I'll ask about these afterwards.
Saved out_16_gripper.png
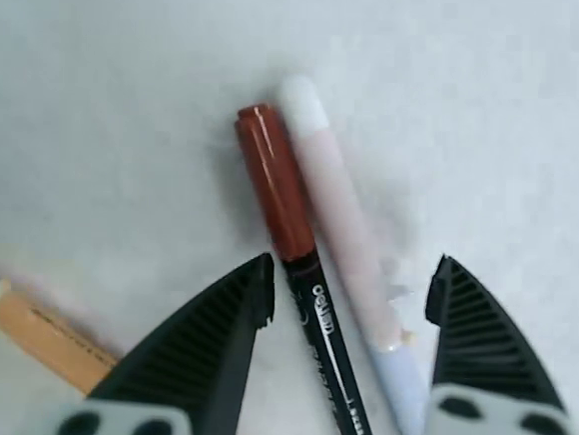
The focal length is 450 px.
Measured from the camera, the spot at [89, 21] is 12.7 cm away.
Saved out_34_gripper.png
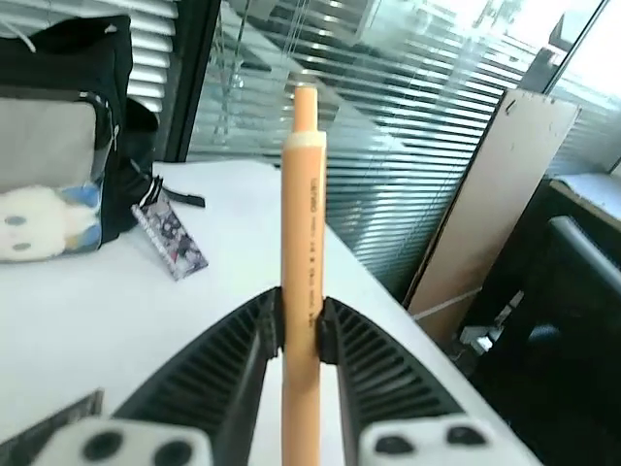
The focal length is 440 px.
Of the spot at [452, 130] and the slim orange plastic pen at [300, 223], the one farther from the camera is the spot at [452, 130].
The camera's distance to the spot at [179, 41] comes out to 58.9 cm.
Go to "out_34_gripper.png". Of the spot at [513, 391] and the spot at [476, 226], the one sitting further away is the spot at [476, 226].
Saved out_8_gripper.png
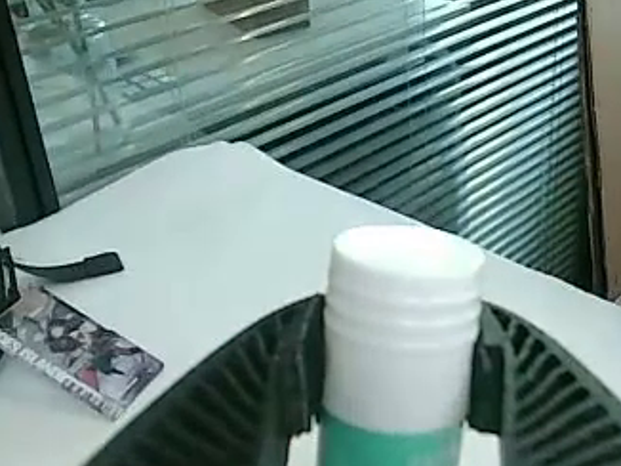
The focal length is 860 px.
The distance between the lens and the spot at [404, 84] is 97.7 cm.
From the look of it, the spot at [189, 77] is 79.7 cm from the camera.
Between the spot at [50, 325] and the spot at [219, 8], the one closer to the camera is the spot at [50, 325].
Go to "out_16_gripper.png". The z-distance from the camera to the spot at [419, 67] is 13.3 cm.
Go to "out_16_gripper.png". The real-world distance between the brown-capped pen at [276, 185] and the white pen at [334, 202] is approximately 2.0 cm.
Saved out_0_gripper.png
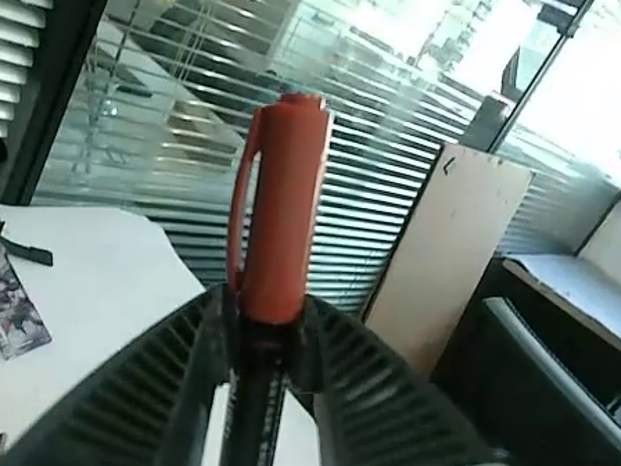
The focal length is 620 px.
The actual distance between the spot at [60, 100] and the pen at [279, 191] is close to 64.6 cm.
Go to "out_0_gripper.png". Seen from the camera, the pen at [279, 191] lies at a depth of 11.7 cm.
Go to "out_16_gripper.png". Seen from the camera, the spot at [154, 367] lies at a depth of 8.9 cm.
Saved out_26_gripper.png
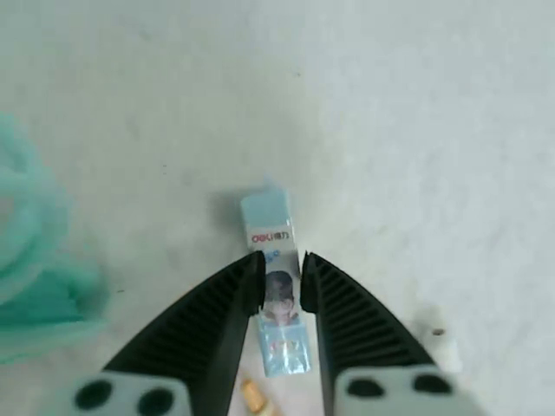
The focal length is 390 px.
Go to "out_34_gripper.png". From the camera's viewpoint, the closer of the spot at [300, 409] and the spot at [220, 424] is the spot at [220, 424].
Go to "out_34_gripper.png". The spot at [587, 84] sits 117.2 cm from the camera.
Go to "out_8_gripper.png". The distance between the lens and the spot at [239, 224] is 68.2 cm.
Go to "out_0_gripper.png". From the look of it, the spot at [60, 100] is 68.6 cm from the camera.
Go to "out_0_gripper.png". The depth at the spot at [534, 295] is 159.2 cm.
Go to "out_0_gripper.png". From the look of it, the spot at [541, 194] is 154.1 cm from the camera.
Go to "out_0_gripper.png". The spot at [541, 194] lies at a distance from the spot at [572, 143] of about 13.9 cm.
